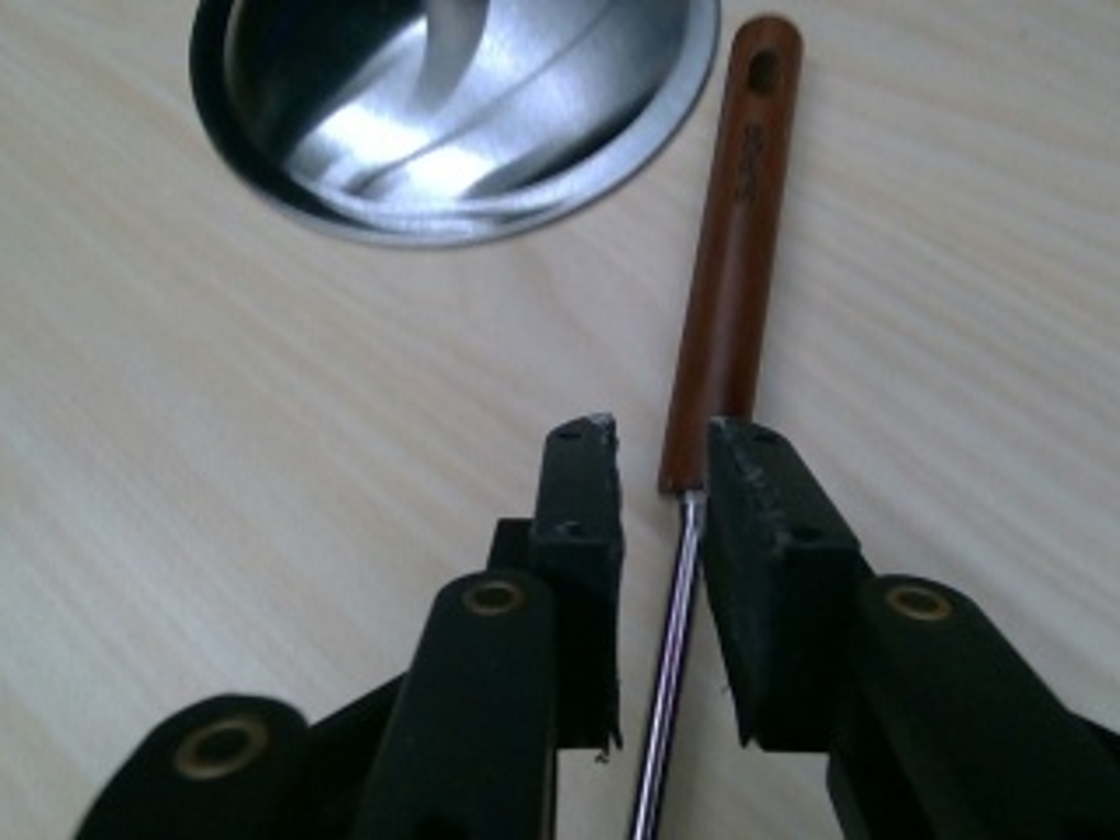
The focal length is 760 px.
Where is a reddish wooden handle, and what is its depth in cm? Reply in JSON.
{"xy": [715, 355], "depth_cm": 16.2}
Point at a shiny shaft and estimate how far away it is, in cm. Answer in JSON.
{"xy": [680, 642], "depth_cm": 15.2}
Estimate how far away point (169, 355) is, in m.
0.186
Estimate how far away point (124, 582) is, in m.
0.169
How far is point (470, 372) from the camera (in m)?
0.178
